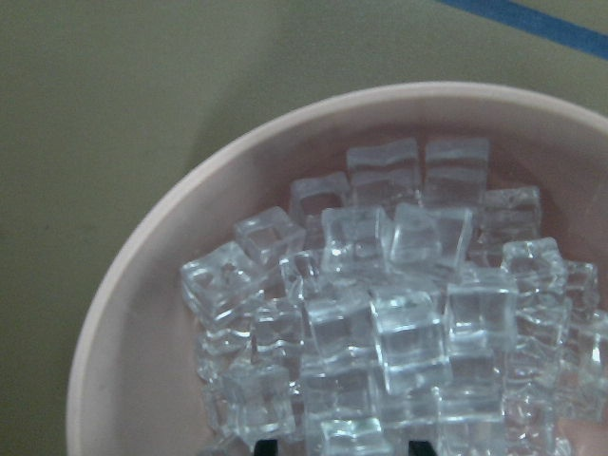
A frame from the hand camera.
- Next: depth of the pink bowl seen at (x=143, y=323) minus depth of pixel (x=75, y=380). Use cm. Just the number.
= 2.5
- Next: depth of pixel (x=287, y=174) minus depth of pixel (x=125, y=294). Use cm. Just the number.
= 3.0
- Next: depth of the ice seen at (x=380, y=314) minus depth of pixel (x=549, y=119). Use cm. Just the number.
= 3.9
- Next: depth of pixel (x=143, y=366) minus depth of pixel (x=241, y=151). Use cm. Just the number.
= 4.1
- camera to pixel (x=250, y=314) distance pls
Use cm. Just the number.
= 16.9
